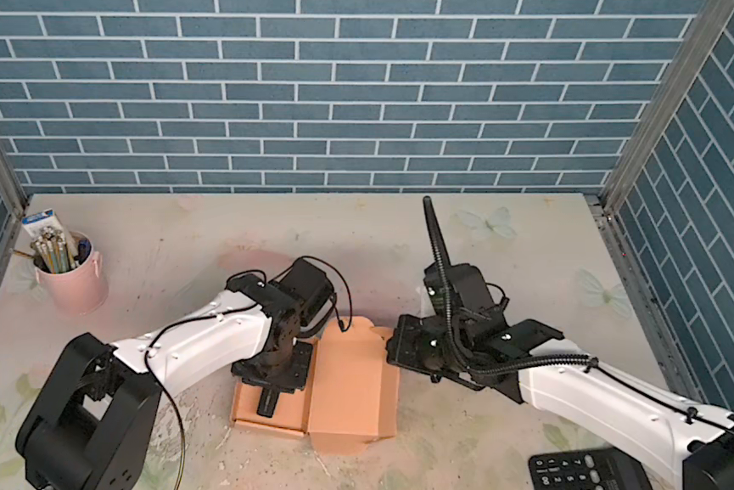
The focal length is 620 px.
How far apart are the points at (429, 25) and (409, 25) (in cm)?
3.2
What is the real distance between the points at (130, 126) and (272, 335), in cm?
62.8
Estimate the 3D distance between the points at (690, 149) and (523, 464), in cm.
59.9
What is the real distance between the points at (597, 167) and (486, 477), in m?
0.671
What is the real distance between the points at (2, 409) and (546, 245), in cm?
99.2
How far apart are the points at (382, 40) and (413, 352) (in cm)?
51.4
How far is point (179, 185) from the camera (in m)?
1.251
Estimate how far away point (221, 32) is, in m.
0.999
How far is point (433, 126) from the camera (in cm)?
114.0
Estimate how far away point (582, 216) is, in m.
1.227
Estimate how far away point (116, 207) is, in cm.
122.5
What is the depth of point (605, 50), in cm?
102.5
